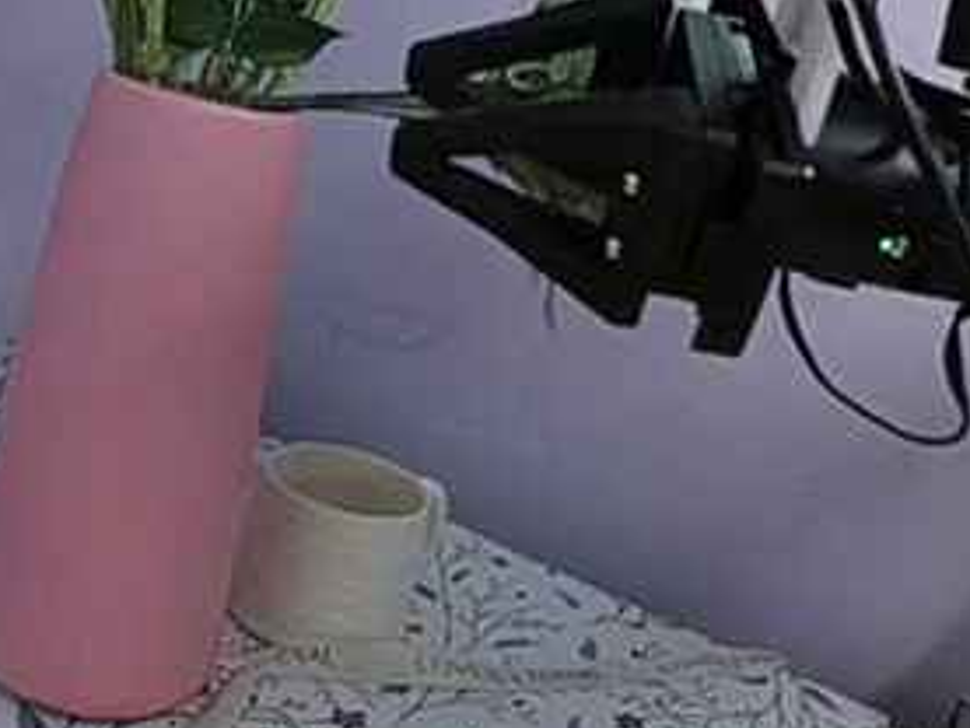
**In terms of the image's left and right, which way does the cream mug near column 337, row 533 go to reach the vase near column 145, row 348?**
left

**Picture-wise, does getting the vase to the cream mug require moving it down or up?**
down

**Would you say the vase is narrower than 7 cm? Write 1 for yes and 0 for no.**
0

